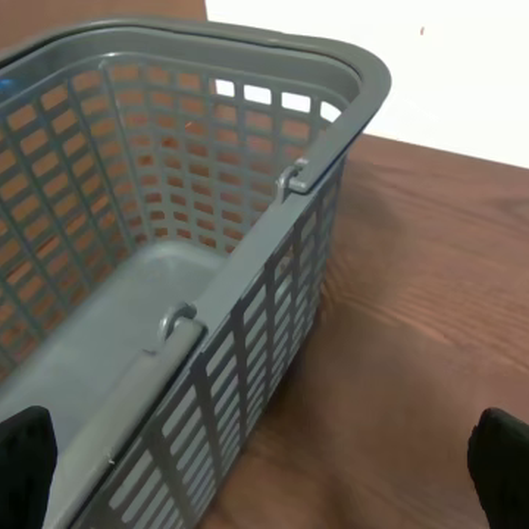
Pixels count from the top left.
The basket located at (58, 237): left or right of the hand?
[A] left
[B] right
A
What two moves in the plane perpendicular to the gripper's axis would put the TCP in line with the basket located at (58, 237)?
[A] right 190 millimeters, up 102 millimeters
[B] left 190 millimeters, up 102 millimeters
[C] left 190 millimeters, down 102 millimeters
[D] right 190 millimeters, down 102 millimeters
C
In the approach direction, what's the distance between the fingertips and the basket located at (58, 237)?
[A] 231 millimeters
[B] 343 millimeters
B
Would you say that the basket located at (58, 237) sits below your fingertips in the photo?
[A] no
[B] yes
A
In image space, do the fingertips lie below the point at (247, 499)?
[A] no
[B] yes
A
